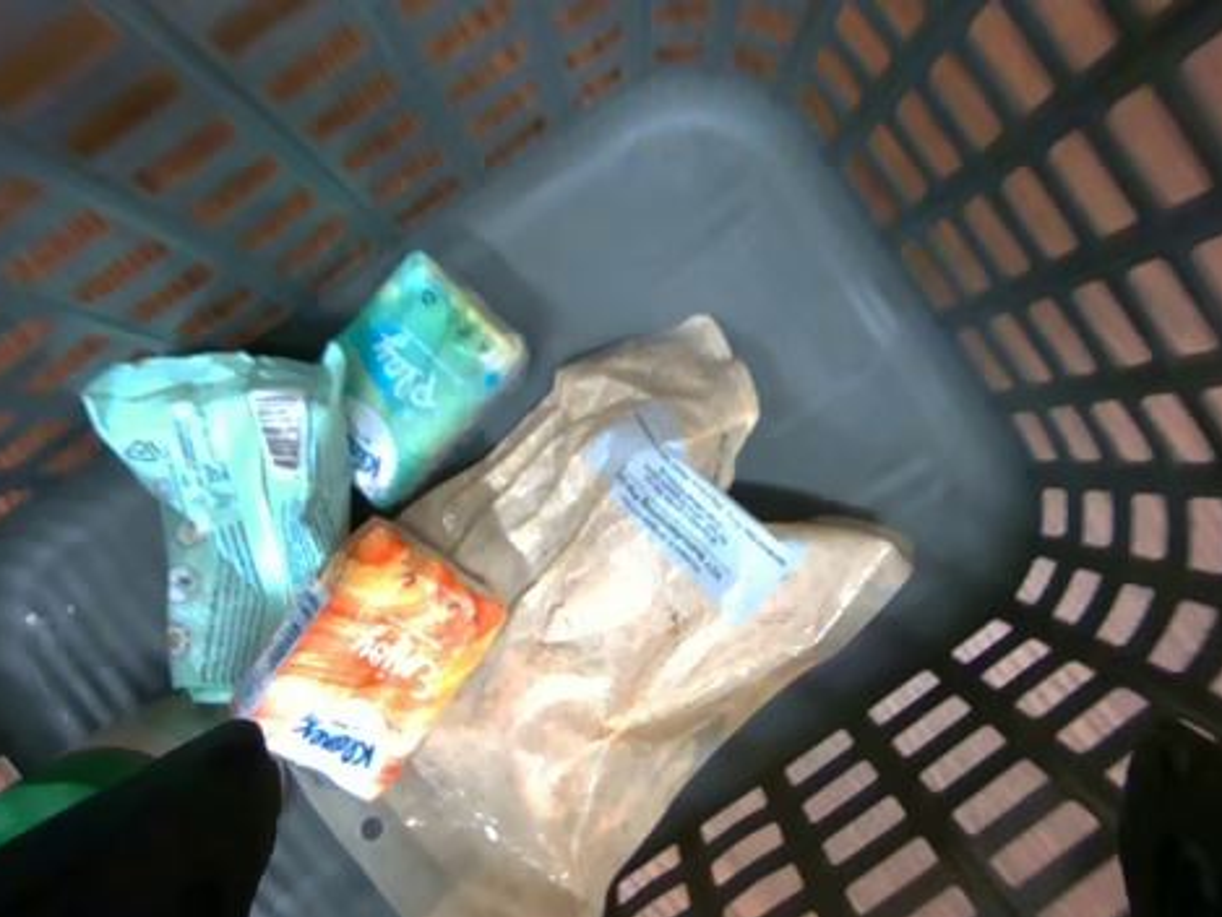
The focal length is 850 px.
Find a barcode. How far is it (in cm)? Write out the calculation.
Position in the image: (277, 405)
Endpoints: (278, 392), (278, 467)
Size in the image = 467 − 392 = 75 px
True size ≈ 2.4 cm
Depth = focal length × true size ÷ size in the image = 850 × 2.4 ÷ 75 = 27.2 cm
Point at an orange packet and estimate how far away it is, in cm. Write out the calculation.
Position in the image: (386, 634)
Endpoints: (292, 760), (442, 560)
Size in the image = √((442 − 292)² + (760 − 560)²) = 250 px
True size ≈ 7.6 cm
Depth = focal length × true size ÷ size in the image = 850 × 7.6 ÷ 250 = 25.8 cm
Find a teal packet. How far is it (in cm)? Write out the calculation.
Position in the image: (433, 355)
Endpoints: (350, 440), (477, 299)
Size in the image = √((477 − 350)² + (440 − 299)²) = 190 px
True size ≈ 6.2 cm
Depth = focal length × true size ÷ size in the image = 850 × 6.2 ÷ 190 = 27.7 cm
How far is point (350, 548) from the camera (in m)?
0.256
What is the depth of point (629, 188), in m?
0.301
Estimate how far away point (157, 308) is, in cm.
23.0
